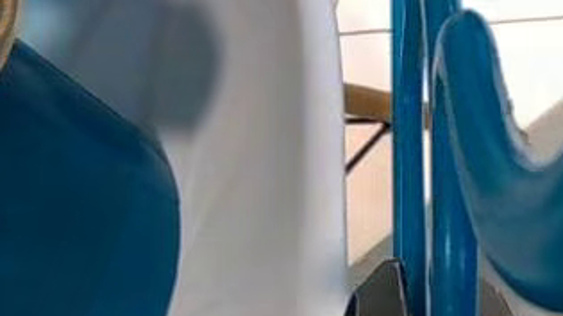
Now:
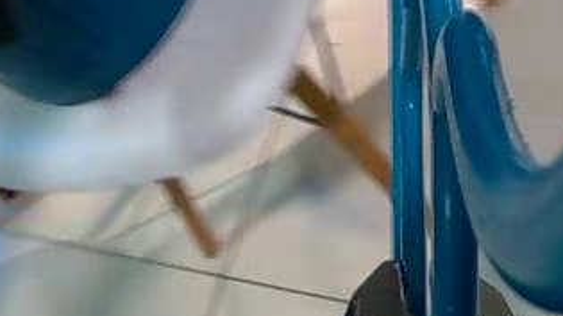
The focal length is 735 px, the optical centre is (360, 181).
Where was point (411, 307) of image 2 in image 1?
on the gripper
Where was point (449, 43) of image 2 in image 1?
on the gripper
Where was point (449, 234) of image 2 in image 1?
on the gripper
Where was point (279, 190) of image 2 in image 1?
out of view
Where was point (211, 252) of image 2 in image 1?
out of view
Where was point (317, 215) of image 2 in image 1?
out of view
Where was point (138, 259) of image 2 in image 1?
out of view
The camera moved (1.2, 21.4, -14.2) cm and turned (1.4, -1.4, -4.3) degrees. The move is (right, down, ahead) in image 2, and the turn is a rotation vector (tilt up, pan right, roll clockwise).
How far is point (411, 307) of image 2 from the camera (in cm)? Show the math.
Match in image 1: it moves with the camera, so can't triangulate
Estimated depth ≈ 8.3 cm
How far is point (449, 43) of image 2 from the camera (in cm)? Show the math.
Match in image 1: it moves with the camera, so can't triangulate
Estimated depth ≈ 6.7 cm
